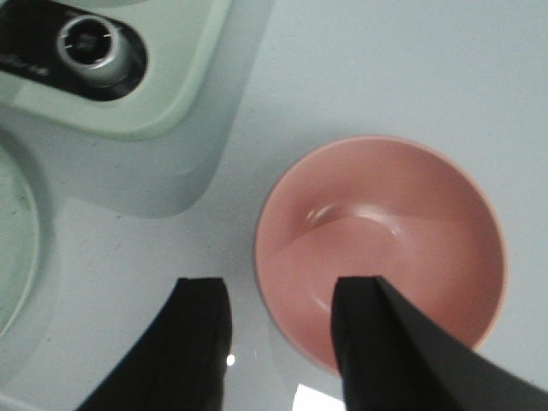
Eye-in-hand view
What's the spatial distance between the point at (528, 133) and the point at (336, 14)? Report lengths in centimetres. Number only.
16.5
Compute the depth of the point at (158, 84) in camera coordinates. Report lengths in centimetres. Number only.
24.7
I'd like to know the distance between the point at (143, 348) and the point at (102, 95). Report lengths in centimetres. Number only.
19.7
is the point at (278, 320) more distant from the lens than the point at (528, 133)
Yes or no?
no
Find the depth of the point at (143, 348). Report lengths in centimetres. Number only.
8.3
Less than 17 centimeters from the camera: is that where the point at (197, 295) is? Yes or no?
yes
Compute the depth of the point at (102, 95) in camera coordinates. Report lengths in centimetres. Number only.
24.4
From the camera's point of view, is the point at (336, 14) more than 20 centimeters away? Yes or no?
yes
